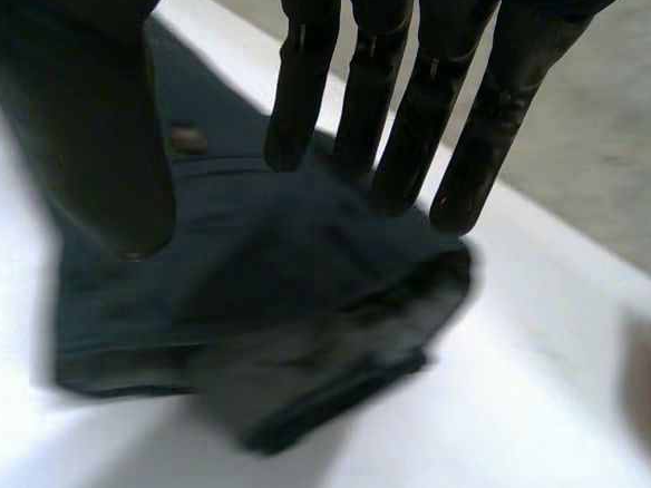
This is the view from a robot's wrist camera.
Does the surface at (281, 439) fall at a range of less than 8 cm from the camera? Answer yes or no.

No.

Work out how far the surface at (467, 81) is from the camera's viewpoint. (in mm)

666 mm.

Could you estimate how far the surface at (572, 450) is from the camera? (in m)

0.281 m.

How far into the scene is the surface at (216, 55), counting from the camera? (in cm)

55.5 cm.

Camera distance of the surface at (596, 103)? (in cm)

60.8 cm.

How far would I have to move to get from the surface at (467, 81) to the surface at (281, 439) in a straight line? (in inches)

24.4 in.

